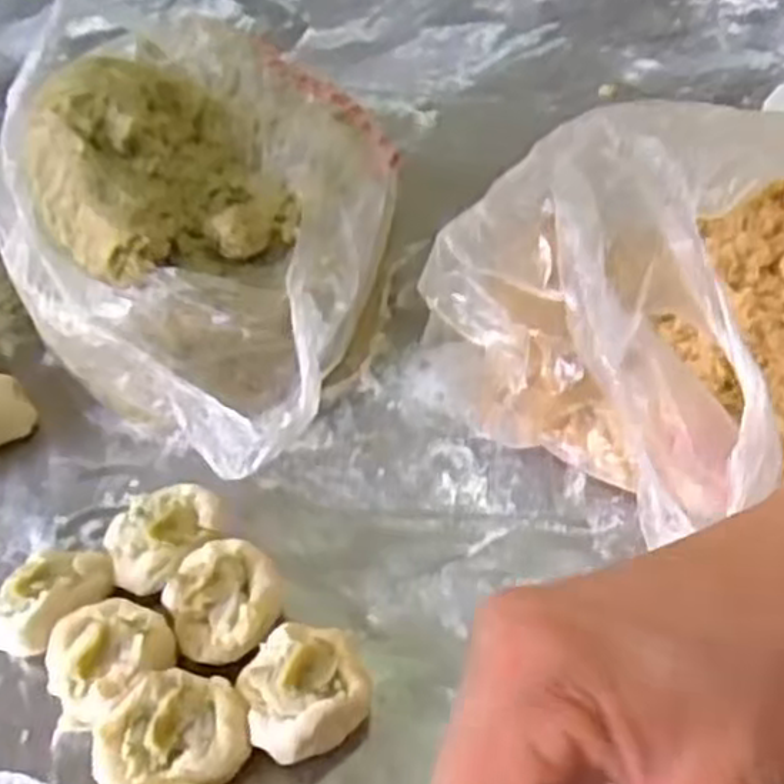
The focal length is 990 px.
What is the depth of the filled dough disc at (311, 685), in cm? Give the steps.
Endpoints: (291, 621), (291, 767)
Actual span: about 5.6 cm
Span in pixels = 767 - 621 = 146 px
Depth = focal length * actual span / span in pixels = 990 * 5.6 / 146 = 38.0 cm
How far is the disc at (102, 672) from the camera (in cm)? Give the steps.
Endpoints: (90, 604), (90, 731)
Actual span: about 5.1 cm
Span in pixels = 731 - 604 = 127 px
Depth = focal length * actual span / span in pixels = 990 * 5.1 / 127 = 39.8 cm
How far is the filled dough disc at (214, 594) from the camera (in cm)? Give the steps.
Endpoints: (222, 538), (222, 668)
Actual span: about 5.4 cm
Span in pixels = 668 - 538 = 130 px
Depth = focal length * actual span / span in pixels = 990 * 5.4 / 130 = 41.1 cm
